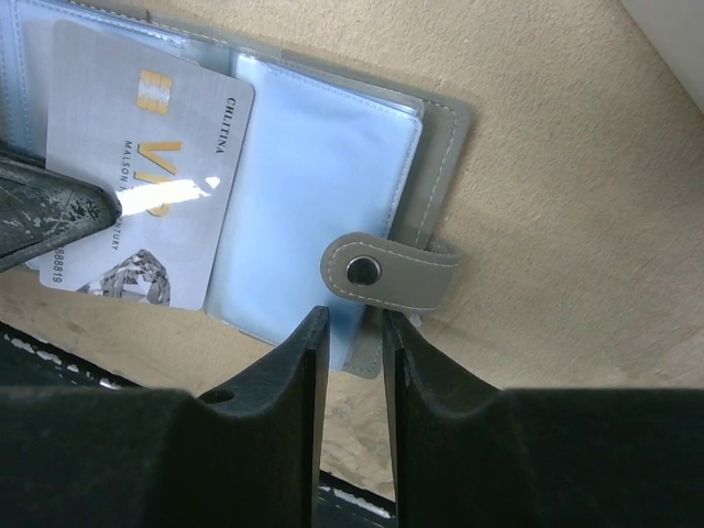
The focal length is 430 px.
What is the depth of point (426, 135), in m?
0.131
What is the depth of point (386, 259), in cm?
12.4
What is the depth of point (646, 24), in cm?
10.6
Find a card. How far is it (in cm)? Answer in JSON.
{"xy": [147, 125], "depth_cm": 13.2}
